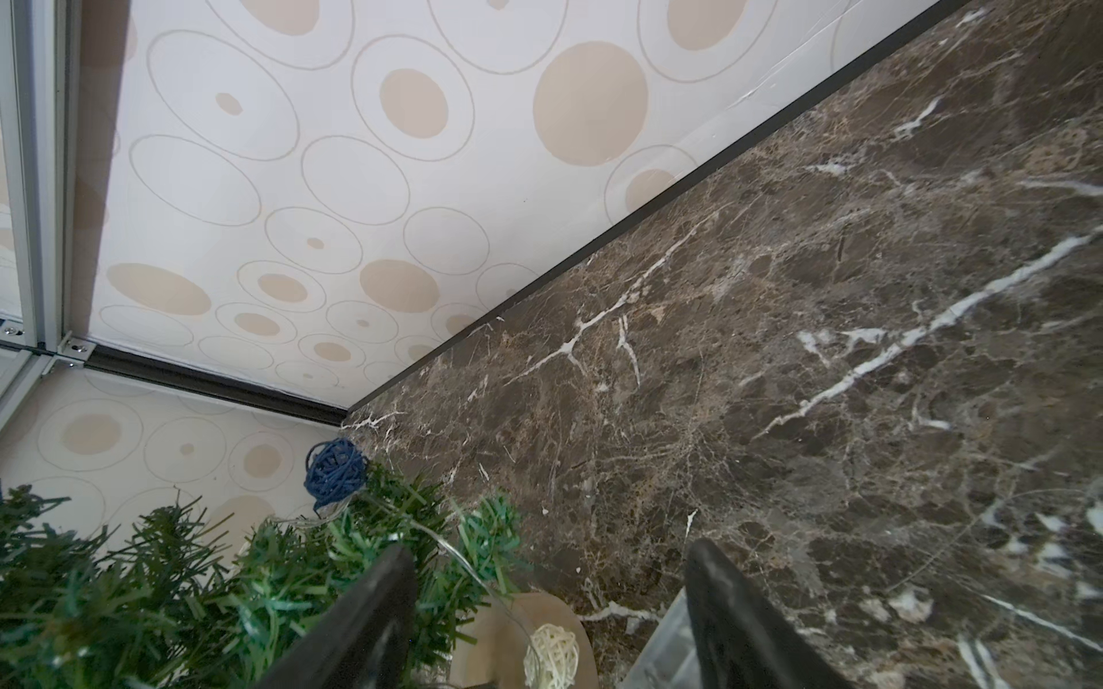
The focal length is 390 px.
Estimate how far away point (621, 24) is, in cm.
30.1
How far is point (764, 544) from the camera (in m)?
0.230
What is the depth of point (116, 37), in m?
0.291
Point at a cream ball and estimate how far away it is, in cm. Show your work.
Pixel: (552, 656)
Edges: (525, 656), (579, 656)
Apparent span = 579 - 525 = 54 px
Actual span ~ 2.8 cm
Depth = focal length * actual span / apparent span = 390 * 2.8 / 54 = 20.2 cm
